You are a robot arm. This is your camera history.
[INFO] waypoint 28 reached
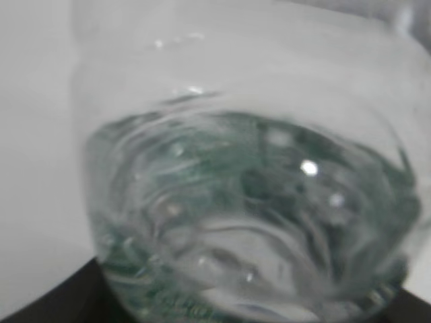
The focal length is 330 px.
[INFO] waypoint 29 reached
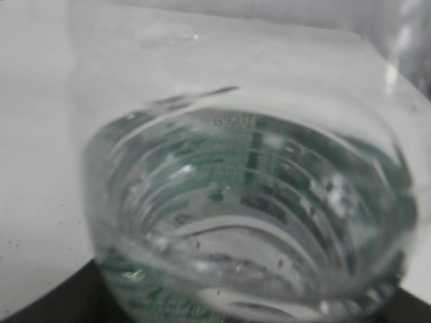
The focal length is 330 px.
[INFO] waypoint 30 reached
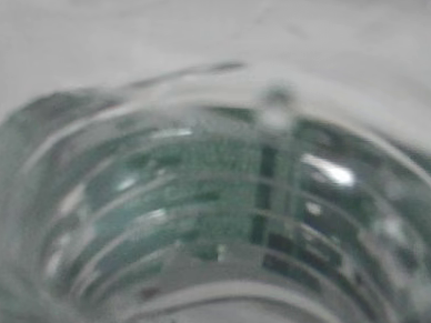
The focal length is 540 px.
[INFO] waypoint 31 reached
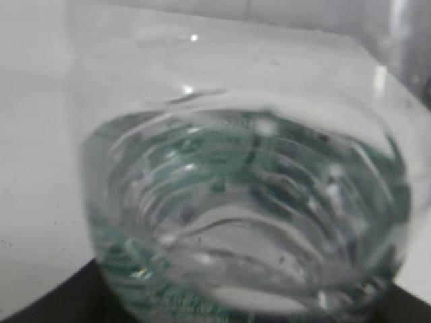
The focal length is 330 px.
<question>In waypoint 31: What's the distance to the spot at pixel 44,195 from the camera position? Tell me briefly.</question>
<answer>7.1 in from the camera.</answer>
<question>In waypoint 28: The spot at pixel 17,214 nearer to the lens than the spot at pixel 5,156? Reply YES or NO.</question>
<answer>YES</answer>
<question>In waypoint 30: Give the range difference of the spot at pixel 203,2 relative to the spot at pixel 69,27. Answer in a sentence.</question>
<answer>It's 3.7 in farther away.</answer>
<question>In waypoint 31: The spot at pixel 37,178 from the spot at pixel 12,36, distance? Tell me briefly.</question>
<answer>Just about 10.7 in.</answer>
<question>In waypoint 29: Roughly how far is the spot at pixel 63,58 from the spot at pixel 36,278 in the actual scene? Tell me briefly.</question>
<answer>Just about 10.4 in.</answer>
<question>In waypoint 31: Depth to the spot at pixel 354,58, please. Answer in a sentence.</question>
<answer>I'd estimate 19.5 in.</answer>
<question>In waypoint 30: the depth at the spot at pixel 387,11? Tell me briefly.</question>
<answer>20.5 in.</answer>
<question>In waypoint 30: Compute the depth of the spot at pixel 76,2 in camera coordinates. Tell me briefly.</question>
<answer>Depth: 16.2 in.</answer>
